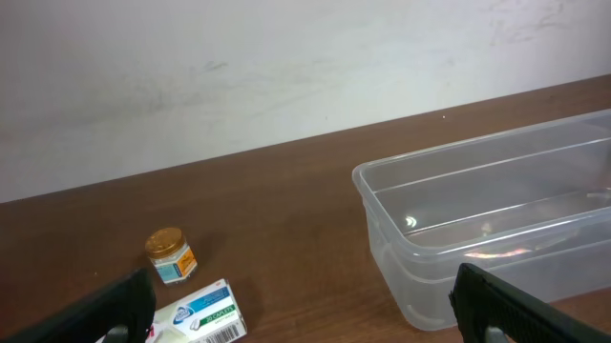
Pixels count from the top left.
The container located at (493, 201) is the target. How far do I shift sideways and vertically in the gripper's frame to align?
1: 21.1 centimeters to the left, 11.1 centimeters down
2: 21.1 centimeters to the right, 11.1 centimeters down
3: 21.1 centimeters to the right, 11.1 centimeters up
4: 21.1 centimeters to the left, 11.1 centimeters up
2: 21.1 centimeters to the right, 11.1 centimeters down
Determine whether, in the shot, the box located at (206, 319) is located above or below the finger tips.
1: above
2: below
2: below
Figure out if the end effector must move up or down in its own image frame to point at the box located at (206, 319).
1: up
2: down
2: down
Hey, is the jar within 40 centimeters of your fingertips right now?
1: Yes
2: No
1: Yes
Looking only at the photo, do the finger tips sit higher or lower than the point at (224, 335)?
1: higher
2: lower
1: higher
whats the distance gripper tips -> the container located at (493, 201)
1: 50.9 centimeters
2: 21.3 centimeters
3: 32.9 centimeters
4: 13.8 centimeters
3: 32.9 centimeters
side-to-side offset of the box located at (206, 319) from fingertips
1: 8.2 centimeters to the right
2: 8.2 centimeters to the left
2: 8.2 centimeters to the left
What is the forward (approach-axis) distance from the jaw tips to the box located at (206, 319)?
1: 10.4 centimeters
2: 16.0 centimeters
1: 10.4 centimeters
